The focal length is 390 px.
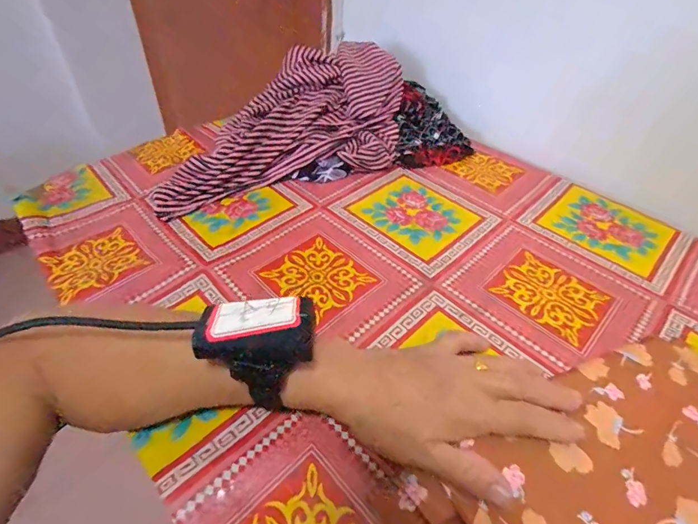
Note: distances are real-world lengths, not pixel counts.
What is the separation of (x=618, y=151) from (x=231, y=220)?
2.572 feet

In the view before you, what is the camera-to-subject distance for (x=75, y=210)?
0.428 metres

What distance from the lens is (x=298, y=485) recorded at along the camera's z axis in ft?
0.829

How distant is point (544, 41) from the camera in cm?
73.0

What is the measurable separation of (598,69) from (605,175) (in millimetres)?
211

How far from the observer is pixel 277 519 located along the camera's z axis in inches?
9.41

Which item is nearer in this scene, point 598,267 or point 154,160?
point 598,267

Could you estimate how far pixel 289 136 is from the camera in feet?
1.547

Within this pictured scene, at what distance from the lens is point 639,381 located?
296mm

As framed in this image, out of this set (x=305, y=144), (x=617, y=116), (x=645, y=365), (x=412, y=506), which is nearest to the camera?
(x=412, y=506)

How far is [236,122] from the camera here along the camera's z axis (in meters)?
0.482

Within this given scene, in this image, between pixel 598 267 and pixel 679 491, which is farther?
pixel 598 267

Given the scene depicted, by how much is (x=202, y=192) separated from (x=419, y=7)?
21.44 inches

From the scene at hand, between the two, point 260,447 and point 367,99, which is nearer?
point 260,447

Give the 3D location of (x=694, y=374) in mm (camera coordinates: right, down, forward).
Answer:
(256, 83, 305)

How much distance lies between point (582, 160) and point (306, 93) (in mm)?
635

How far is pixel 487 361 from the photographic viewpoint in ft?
0.945

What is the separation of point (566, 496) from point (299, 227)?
311 mm

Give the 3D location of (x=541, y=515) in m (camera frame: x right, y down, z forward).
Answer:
(0.109, 0.144, 0.235)

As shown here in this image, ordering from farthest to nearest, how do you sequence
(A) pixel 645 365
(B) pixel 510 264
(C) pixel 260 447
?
(B) pixel 510 264 → (A) pixel 645 365 → (C) pixel 260 447

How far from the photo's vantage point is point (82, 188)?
0.448 m

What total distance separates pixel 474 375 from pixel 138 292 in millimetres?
290

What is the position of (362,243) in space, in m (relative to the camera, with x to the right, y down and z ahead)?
(0.013, -0.020, 0.410)
